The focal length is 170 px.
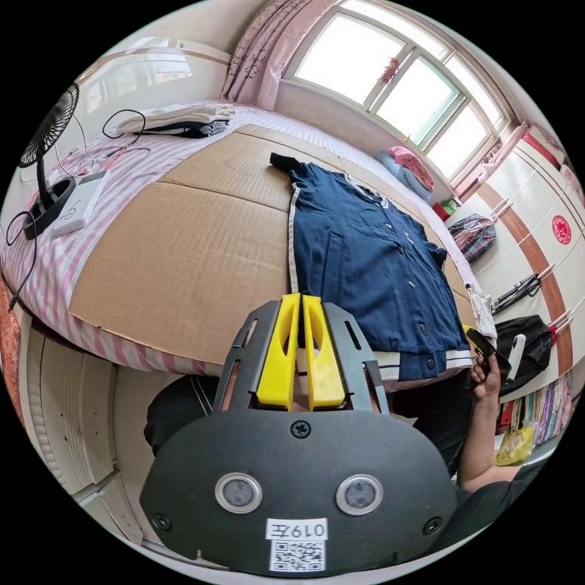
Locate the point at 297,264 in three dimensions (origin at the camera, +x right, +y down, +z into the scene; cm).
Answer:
(0.4, -6.2, 31.9)

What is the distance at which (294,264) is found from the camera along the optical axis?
0.31m

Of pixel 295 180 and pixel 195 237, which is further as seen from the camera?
pixel 295 180

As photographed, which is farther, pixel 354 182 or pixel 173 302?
pixel 354 182

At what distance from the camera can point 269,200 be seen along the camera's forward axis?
1.304 ft

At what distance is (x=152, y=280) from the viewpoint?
210mm

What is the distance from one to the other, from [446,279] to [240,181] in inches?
36.92

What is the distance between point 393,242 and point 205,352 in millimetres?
597

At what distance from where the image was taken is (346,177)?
2.334 ft

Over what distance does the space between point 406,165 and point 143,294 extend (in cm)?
287.0

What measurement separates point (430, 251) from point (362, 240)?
0.53m

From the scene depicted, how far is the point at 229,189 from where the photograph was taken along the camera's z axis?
1.194 ft

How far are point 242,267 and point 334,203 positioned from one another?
0.40 metres

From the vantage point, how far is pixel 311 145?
0.88 m

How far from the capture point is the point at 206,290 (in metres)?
0.24

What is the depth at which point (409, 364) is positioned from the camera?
1.059ft

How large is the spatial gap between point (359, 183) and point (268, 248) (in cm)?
83.7

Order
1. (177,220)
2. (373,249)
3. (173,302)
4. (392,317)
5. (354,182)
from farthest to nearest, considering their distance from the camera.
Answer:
(354,182) → (373,249) → (392,317) → (177,220) → (173,302)

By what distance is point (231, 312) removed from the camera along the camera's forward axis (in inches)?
9.58

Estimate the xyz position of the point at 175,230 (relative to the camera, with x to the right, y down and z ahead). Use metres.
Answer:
(-0.222, -0.123, 0.259)

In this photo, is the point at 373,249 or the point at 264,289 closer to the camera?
the point at 264,289

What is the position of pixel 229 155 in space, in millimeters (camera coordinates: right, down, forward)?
(-234, -500, 458)

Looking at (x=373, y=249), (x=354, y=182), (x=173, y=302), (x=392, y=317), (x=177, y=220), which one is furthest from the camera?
(x=354, y=182)
